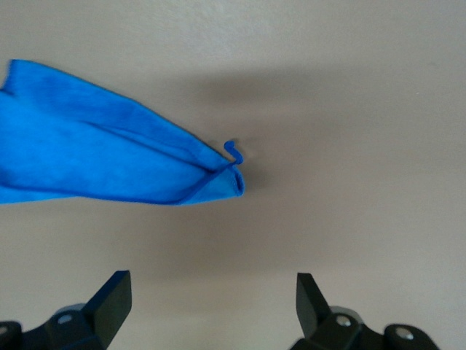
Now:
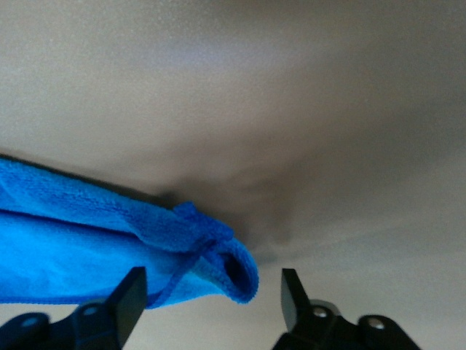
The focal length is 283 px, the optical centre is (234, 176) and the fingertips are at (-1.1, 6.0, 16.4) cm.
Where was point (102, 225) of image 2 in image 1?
[171, 150]
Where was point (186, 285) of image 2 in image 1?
[206, 191]
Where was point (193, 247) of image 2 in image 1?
[218, 167]
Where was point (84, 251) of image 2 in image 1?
[152, 164]
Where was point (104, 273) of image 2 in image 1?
[155, 179]
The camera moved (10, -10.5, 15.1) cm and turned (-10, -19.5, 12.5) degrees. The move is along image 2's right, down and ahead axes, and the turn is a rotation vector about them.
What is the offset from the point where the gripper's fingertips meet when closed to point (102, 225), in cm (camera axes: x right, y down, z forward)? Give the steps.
In image 1: (171, 150)
Lens distortion: small
Corrected for the turn = (171, 150) rotated by (10, 19.5, -12.5) degrees = (258, 104)
Parallax in x = 258 - 102 = 156 px
Pixels from centre = 258 - 234 = 24 px
Depth = (focal length * move right - pixels from centre * move ahead) / parallax = (283 * 10 - 24 * 15.1) / 156 = (2830 - 362.4) / 156 = 2467.6 / 156 = 15.8 cm
Right of the camera = (x - centre x) * depth / focal length = (102 - 234) * 15.8 / 283 = -7.4 cm
Down from the camera = (y - centre y) * depth / focal length = (225 - 176) * 15.8 / 283 = 2.7 cm
Offset = (right, down, depth) - fingertips = (-7.4, 2.7, 15.8) - (-1.1, 6.0, 16.4) = (-6.3, -3.3, -0.6) cm
Between the fingers? no
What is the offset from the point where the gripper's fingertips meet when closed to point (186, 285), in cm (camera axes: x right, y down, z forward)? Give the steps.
In image 1: (206, 191)
Lens distortion: small
Corrected for the turn = (206, 191) rotated by (10, 19.5, -12.5) degrees = (302, 136)
Parallax in y = 136 - 285 = -149 px
Pixels from centre = 136 - 176 = -40 px
Depth = (focal length * move down - pixels from centre * move ahead) / parallax = (283 * (-10.5) - (-40) * 15.1) / (-149) = (-2971.5 - (-604)) / (-149) = -2367.5 / (-149) = 15.9 cm
Right of the camera = (x - centre x) * depth / focal length = (186 - 234) * 15.9 / 283 = -2.7 cm
Down from the camera = (y - centre y) * depth / focal length = (285 - 176) * 15.9 / 283 = 6.1 cm
Offset = (right, down, depth) - fingertips = (-2.7, 6.1, 15.9) - (-1.1, 6.0, 16.4) = (-1.6, 0.1, -0.5) cm
Between the fingers? yes
